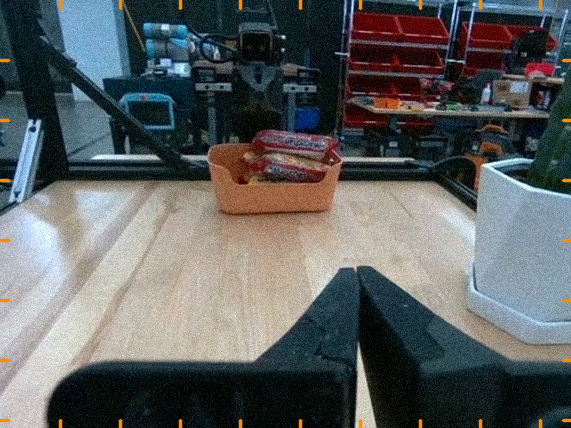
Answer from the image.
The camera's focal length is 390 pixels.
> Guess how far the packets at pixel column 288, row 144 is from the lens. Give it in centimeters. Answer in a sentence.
From the viewpoint of this photo, the packets at pixel column 288, row 144 is 58.6 centimeters away.
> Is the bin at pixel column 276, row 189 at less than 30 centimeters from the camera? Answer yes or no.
No
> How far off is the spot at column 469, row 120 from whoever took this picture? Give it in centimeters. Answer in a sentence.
Along the camera's viewing axis, the spot at column 469, row 120 is 307.3 centimeters out.
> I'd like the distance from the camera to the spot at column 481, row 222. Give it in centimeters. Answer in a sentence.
The estimated depth of the spot at column 481, row 222 from the camera is 36.6 centimeters.
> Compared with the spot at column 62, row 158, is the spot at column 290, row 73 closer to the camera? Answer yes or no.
Yes
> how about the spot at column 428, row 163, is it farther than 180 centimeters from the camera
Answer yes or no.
No
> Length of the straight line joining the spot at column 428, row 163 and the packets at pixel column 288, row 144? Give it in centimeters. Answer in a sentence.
Measured in 3D, the distance from the spot at column 428, row 163 to the packets at pixel column 288, row 144 is 36.8 centimeters.
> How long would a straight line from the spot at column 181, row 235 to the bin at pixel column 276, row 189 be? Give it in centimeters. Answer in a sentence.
The distance separating the spot at column 181, row 235 and the bin at pixel column 276, row 189 is roughly 14.9 centimeters.
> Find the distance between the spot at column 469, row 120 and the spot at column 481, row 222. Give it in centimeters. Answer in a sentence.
Between the spot at column 469, row 120 and the spot at column 481, row 222, the distance is 311.5 centimeters.
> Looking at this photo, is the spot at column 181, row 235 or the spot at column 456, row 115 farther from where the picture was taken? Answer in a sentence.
Of the spot at column 181, row 235 and the spot at column 456, row 115, the more remote from the camera is the spot at column 456, row 115.
